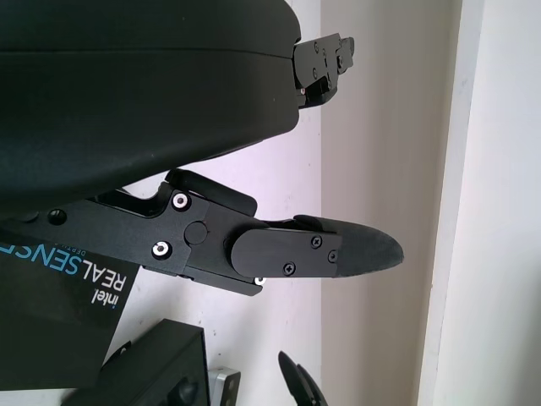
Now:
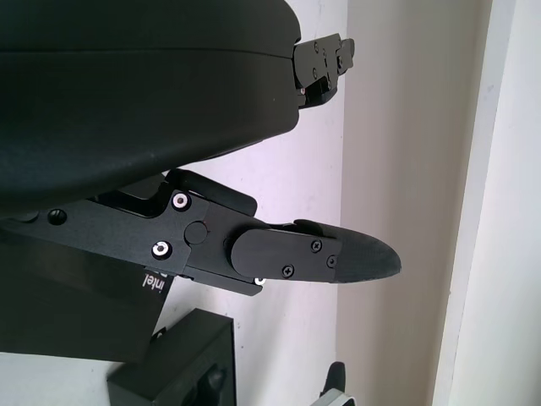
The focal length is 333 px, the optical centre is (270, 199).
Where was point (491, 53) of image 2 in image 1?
[463, 46]
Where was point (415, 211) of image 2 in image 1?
[395, 207]
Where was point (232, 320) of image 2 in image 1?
[202, 329]
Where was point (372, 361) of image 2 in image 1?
[358, 358]
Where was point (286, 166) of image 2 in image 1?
[260, 165]
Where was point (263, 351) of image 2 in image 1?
[243, 356]
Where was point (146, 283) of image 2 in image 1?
[96, 299]
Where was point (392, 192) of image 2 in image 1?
[371, 188]
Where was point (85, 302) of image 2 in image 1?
[20, 327]
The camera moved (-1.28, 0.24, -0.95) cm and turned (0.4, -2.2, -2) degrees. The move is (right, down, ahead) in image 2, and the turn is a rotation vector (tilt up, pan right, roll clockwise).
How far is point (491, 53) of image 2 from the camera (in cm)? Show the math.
Match in image 1: (463, 46)
Lens distortion: small
Corrected for the turn = (463, 46) rotated by (-0.4, 2.2, 2) degrees = (485, 52)
Parallax in x = 485 − 491 = -6 px, too small to triangulate
Depth ≈ 36.3 cm
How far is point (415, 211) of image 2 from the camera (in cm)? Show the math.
Match in image 1: (395, 207)
Lens distortion: small
Corrected for the turn = (395, 207) rotated by (-0.4, 2.2, 2) degrees = (409, 214)
Parallax in x = 409 − 415 = -6 px, too small to triangulate
Depth ≈ 47.1 cm
